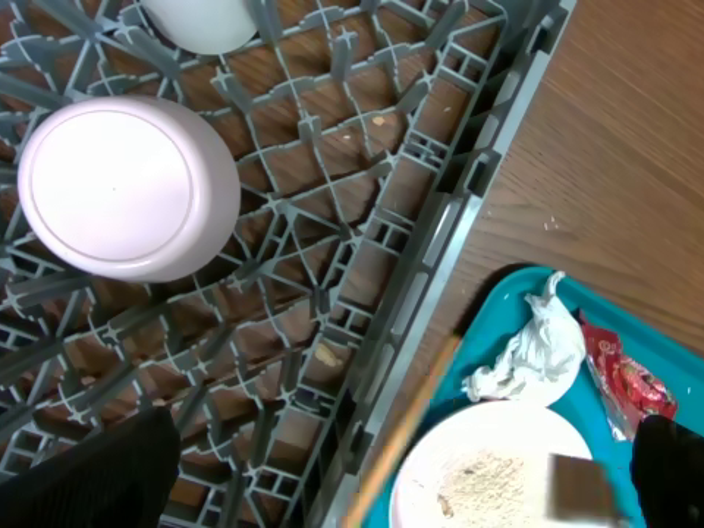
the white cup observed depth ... 25.9 cm
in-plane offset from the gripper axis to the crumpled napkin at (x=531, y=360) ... right 10.3 cm, down 17.2 cm
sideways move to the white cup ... left 15.1 cm
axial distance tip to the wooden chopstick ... 23.1 cm
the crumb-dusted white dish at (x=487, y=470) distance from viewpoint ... 41.5 cm
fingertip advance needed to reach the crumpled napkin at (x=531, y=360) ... 25.0 cm
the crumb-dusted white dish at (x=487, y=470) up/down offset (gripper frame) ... down 27.1 cm
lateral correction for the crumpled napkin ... right 10.3 cm
